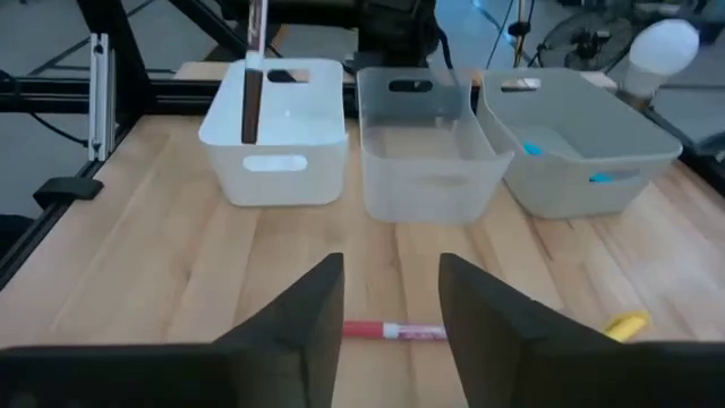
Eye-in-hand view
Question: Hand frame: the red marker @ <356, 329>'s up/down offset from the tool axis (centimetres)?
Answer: 12.9 centimeters down

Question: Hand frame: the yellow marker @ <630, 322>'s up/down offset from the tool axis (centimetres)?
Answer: 13.2 centimeters down

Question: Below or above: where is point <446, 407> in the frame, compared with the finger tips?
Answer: below

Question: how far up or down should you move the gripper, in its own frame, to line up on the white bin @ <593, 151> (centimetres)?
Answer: 3.8 centimeters down

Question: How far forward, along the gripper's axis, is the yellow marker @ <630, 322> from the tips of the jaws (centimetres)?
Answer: approx. 14.3 centimeters

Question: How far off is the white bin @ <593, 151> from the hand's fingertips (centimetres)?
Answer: approx. 44.4 centimeters

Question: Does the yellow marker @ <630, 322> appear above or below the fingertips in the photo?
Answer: below

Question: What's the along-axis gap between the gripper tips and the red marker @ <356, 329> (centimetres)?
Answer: approx. 13.2 centimeters

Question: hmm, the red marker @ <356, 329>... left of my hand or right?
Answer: left

